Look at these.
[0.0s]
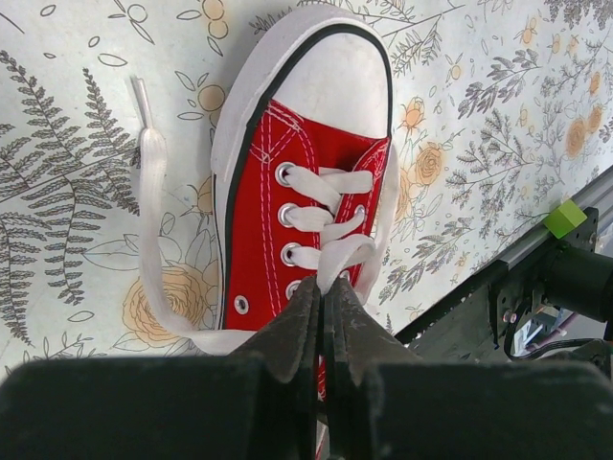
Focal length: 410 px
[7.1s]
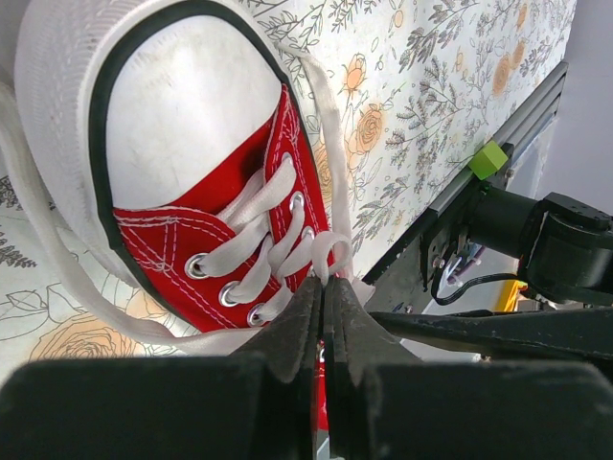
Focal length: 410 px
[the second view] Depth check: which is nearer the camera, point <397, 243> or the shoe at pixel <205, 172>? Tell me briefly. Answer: Looks like the shoe at pixel <205, 172>.
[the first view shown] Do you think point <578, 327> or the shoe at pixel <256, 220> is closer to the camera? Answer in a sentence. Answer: That would be the shoe at pixel <256, 220>.
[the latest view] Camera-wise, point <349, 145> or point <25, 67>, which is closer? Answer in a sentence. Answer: The nearer one is point <25, 67>.
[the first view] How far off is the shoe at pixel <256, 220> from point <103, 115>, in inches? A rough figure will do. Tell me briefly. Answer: About 3 in apart.
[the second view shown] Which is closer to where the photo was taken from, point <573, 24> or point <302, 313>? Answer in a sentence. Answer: Point <302, 313> is closer to the camera.
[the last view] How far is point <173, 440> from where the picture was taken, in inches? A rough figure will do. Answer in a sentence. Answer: The depth is 1 in.
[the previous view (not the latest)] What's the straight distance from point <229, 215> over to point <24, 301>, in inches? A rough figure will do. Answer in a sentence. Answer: My estimate is 3 in.
